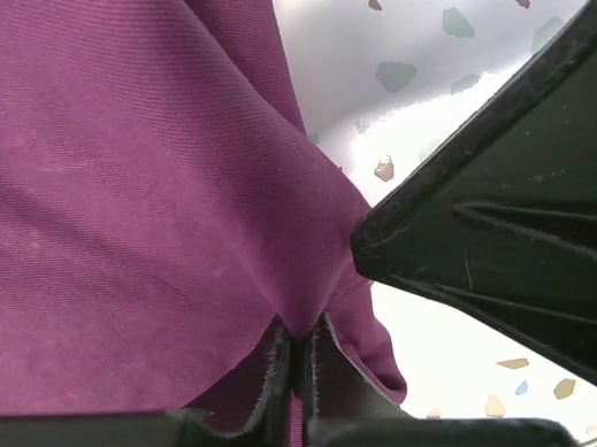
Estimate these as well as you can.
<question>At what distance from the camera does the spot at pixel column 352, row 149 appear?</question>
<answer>Approximately 7.2 in</answer>
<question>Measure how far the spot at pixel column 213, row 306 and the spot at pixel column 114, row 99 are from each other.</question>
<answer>Approximately 3.3 in</answer>
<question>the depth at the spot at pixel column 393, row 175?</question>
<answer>Approximately 7.3 in</answer>
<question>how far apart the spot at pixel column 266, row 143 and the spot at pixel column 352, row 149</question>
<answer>Approximately 2.7 in</answer>
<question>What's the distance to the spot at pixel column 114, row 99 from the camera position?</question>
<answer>Approximately 4.8 in</answer>
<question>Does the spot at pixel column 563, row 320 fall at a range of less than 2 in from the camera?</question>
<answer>No</answer>
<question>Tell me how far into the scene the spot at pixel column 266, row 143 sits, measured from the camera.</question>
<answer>Approximately 4.7 in</answer>
